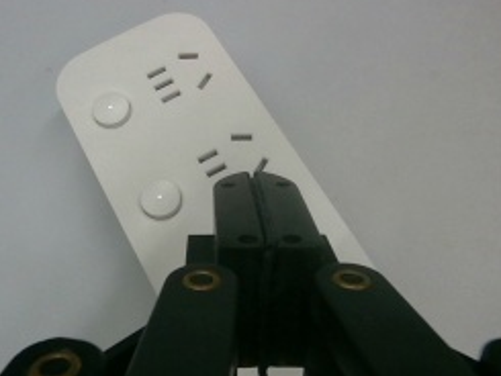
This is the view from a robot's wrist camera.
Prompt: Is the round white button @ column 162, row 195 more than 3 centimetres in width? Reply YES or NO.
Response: NO

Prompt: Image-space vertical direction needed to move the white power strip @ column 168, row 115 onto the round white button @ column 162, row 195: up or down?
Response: down

